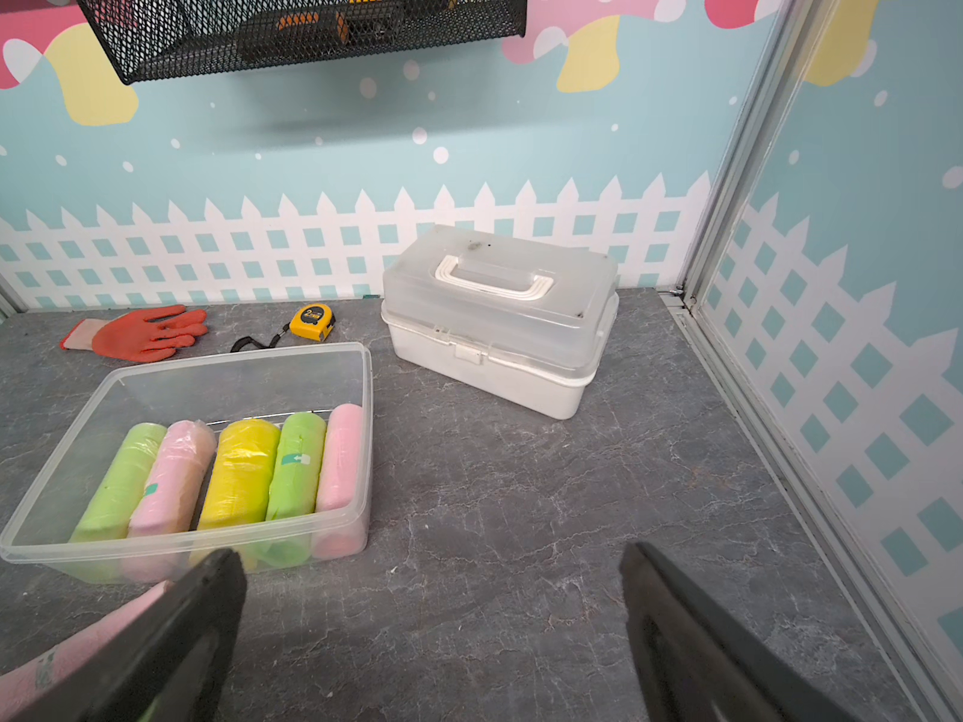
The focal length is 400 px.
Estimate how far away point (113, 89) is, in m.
0.539
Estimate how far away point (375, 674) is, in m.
0.321
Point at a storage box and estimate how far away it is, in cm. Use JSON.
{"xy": [499, 311], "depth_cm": 43.4}
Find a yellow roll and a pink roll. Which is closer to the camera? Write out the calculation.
Yellow roll: pixel (234, 502), depth ≈ 38.1 cm
Pink roll: pixel (34, 672), depth ≈ 29.7 cm
Comparison: 29.7 < 38.1
Closer: pink roll
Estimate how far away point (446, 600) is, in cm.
35.5
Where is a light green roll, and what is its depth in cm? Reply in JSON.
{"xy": [114, 502], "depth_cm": 38.8}
